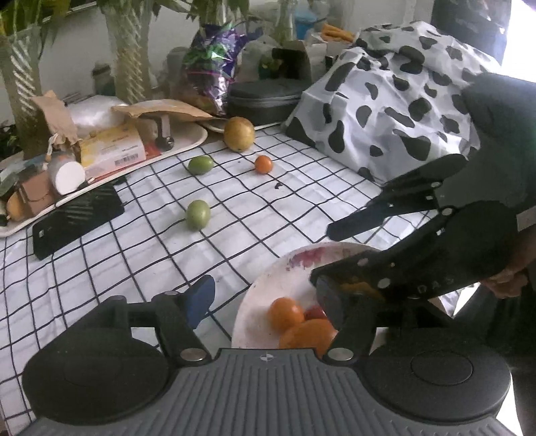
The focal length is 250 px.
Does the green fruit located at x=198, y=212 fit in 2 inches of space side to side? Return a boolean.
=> True
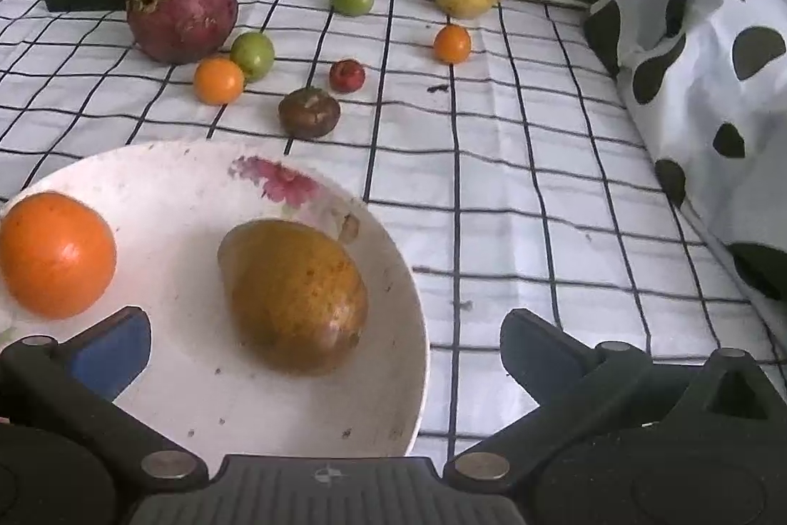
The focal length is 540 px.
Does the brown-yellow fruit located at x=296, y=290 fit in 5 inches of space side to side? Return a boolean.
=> True
